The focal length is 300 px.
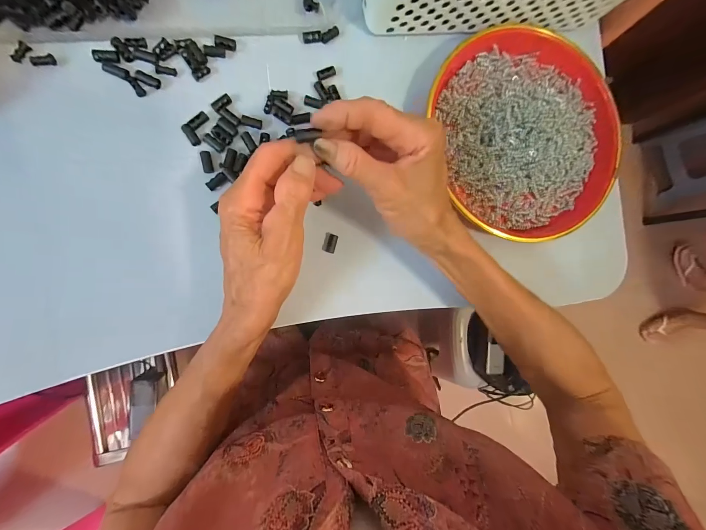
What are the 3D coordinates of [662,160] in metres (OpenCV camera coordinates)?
(1.403, -0.472, 1.352)

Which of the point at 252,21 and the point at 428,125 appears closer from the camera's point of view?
the point at 428,125

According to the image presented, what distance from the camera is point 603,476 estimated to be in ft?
0.666

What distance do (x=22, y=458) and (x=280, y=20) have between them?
1243mm

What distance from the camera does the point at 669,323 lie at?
1.263 meters

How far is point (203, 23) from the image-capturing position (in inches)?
10.77

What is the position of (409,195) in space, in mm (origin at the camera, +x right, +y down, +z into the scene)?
(38, -47, 203)

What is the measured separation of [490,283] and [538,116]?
188 millimetres

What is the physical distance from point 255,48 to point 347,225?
190 mm

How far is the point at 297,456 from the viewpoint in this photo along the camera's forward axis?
0.217 m

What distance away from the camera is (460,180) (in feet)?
1.035

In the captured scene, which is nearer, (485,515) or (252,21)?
(485,515)

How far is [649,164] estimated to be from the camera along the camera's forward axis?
139.4cm

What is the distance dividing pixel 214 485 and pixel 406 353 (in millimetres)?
320

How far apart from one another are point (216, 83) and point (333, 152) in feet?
0.544

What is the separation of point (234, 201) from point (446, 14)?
282mm

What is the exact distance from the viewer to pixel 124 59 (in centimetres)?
25.7

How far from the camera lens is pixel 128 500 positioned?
238 mm

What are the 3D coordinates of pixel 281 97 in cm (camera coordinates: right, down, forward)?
(-6.9, -16.1, 28.7)

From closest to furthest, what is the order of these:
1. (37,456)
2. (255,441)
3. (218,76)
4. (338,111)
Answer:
(338,111) → (255,441) → (218,76) → (37,456)

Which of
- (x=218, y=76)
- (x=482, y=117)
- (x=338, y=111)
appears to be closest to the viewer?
(x=338, y=111)

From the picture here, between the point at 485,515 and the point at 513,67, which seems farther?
the point at 513,67

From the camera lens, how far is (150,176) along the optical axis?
40.4 cm
